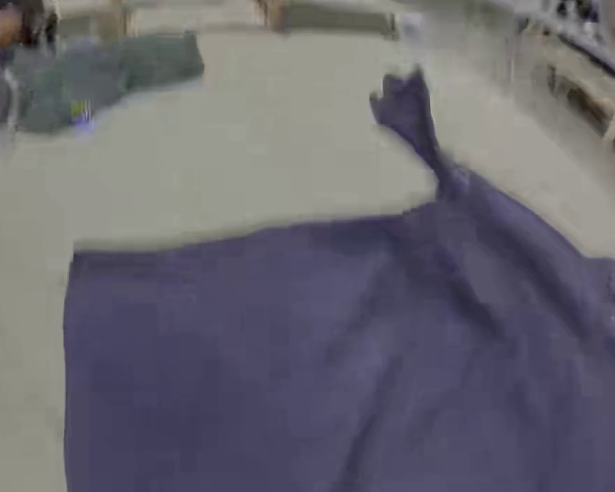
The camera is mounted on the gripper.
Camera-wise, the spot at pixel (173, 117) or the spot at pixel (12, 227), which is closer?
The spot at pixel (12, 227).

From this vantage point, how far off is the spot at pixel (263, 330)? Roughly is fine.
About 0.33 meters.

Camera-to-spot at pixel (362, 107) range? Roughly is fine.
About 0.78 meters.

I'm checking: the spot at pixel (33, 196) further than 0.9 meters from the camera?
No.

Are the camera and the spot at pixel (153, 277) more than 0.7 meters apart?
No.

